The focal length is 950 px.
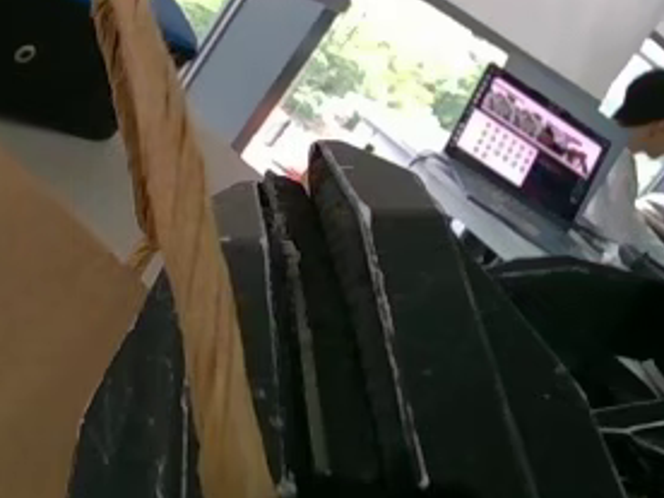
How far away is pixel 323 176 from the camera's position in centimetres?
8.6

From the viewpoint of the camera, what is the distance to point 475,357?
0.216 ft

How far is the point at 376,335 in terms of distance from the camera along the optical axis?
0.216 feet

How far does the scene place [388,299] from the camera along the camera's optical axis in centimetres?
6.8

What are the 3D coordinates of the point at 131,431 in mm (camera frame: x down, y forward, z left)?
(12, 62, 13)

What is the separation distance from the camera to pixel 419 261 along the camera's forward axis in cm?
7.1

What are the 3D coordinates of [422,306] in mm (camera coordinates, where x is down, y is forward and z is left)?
(4, 68, -6)

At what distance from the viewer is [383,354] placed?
0.065 meters

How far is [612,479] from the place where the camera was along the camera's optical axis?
0.209 feet

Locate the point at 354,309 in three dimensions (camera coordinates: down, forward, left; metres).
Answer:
(0.004, 0.069, -0.001)

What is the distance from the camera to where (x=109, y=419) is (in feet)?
0.209

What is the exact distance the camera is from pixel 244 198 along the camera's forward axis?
0.080 meters
